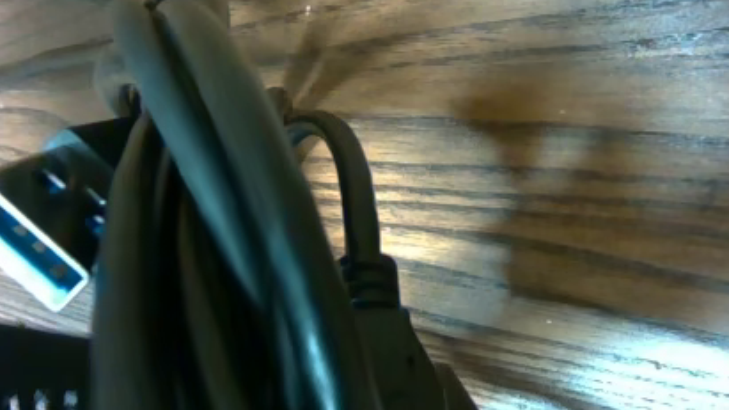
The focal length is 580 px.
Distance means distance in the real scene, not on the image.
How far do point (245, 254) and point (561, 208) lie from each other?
6.0cm

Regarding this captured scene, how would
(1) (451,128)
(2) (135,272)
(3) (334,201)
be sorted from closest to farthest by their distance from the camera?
(2) (135,272) → (1) (451,128) → (3) (334,201)

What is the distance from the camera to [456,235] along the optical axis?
11.1cm

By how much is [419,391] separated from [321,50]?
2.79 inches

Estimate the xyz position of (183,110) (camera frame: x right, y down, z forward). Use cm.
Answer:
(-2.0, -1.1, 6.5)

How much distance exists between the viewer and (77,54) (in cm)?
16.1

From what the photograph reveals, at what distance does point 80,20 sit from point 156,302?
0.407 ft

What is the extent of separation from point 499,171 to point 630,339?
0.121 feet

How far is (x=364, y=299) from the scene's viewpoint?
83 mm

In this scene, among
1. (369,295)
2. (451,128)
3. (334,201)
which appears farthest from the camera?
(334,201)

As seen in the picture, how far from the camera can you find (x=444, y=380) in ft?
0.276

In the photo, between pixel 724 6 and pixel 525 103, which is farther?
pixel 525 103

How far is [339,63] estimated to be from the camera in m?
0.114

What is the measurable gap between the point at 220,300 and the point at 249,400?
1.1cm

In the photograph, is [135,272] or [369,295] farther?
[369,295]

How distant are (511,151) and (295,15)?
2.06 inches

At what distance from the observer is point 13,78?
0.185 meters

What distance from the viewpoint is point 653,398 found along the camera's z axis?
0.100m

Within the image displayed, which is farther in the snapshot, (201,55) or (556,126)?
(556,126)

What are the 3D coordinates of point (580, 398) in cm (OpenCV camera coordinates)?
(4.1, 3.6, 10.8)

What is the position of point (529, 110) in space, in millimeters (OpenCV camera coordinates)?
(28, -16, 96)

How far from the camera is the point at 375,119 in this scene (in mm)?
114

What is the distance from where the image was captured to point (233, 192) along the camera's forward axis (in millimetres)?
62
